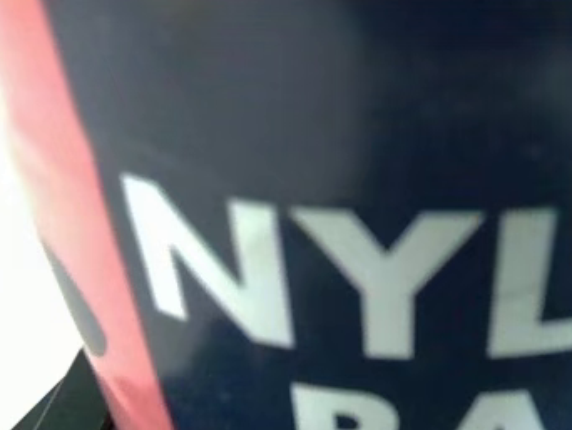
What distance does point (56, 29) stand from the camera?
41 millimetres

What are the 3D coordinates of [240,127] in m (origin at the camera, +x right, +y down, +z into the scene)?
(-0.002, -0.005, 0.038)

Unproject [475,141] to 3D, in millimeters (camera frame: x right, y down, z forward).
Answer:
(10, -4, 35)

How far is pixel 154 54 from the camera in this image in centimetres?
3.8

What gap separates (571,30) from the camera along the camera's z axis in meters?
0.032

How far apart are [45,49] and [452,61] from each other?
0.025m

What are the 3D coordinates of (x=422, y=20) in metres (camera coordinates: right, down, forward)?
(0.007, -0.010, 0.033)

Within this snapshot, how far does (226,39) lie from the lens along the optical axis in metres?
0.036

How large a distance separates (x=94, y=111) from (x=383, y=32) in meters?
0.019

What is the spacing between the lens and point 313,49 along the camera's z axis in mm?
35

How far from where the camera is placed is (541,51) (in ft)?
0.107

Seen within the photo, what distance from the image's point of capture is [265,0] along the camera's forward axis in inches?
1.35

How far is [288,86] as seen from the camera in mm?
36

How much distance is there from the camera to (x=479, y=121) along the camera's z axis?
35 mm
